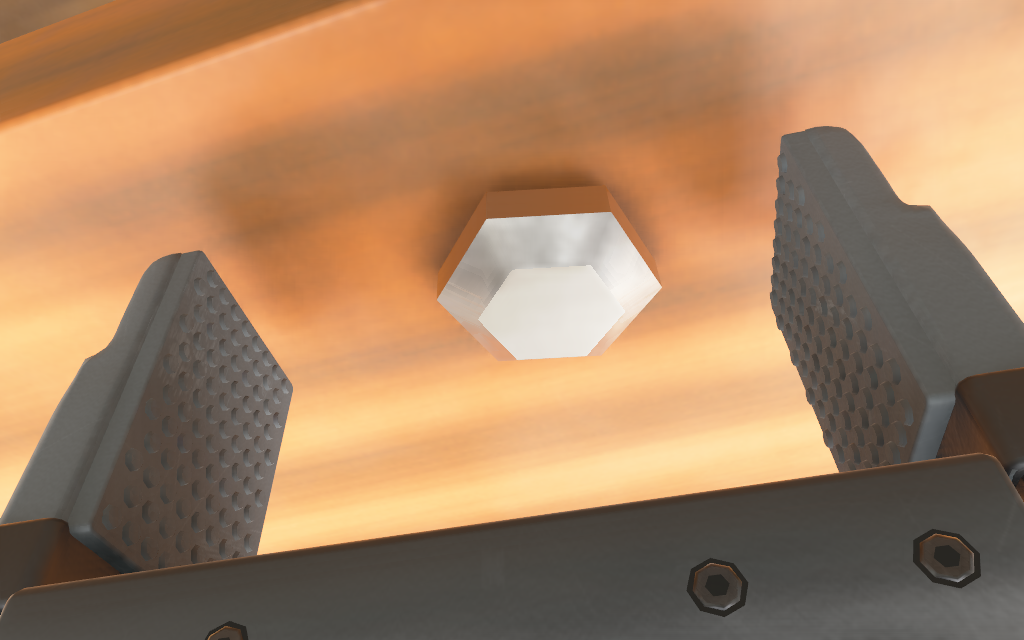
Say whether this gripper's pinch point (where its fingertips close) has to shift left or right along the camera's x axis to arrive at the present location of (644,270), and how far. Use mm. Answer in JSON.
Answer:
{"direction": "right", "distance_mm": 27}

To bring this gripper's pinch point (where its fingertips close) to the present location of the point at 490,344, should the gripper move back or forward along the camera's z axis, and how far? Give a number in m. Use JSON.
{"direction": "forward", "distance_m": 0.018}

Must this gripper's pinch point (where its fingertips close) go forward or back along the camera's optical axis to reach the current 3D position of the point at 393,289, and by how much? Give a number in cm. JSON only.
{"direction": "forward", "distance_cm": 2.1}

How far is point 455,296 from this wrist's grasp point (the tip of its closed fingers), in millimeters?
13

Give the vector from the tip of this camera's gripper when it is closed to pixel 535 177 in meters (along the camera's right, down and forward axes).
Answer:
(0.006, -0.018, 0.003)

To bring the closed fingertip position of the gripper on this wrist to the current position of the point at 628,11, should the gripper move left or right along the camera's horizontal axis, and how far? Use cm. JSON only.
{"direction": "right", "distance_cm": 2.0}

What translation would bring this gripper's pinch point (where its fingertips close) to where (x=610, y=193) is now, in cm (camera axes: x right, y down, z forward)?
(2.0, -1.6, 0.6)

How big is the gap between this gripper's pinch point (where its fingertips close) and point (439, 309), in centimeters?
3.0

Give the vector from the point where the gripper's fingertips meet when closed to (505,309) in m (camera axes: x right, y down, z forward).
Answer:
(0.001, 0.006, 0.007)

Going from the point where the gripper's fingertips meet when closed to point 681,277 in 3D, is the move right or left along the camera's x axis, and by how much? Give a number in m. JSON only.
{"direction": "right", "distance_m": 0.037}

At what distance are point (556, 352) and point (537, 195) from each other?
3.2 cm

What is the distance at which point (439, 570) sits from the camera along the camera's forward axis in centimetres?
6.6

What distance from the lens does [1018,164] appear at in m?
0.136

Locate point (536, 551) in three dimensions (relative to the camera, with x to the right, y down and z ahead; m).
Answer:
(0.002, 0.021, 0.065)

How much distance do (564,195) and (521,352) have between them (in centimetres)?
3.3

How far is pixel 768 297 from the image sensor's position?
6.22 inches

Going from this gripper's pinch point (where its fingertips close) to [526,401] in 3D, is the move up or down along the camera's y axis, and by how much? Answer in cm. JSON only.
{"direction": "down", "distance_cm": 2.7}

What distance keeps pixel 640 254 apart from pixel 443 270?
3.9 cm

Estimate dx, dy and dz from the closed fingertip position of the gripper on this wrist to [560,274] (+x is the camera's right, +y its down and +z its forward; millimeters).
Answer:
(10, -1, 1)

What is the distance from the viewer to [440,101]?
12.2 cm
